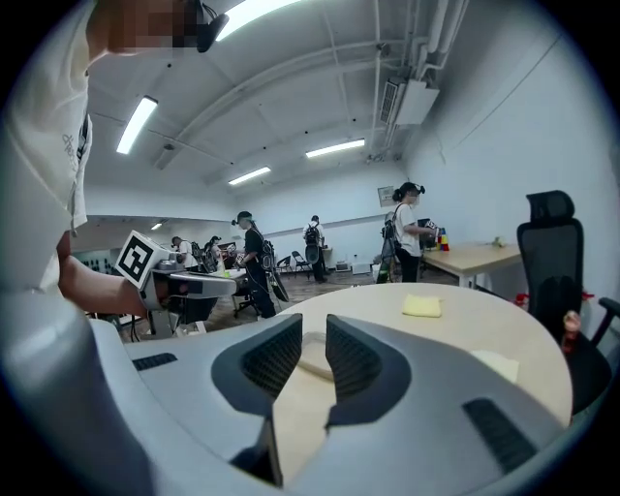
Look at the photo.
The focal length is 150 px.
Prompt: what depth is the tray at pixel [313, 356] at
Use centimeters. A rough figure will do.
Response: 32 centimeters

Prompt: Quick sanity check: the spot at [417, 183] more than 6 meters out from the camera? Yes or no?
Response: No

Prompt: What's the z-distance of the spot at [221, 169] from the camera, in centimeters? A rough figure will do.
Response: 350 centimeters

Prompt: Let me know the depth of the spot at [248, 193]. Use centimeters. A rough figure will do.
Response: 494 centimeters

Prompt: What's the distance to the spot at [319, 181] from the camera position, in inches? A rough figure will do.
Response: 163 inches

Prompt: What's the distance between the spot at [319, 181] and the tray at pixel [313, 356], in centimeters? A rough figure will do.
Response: 441 centimeters

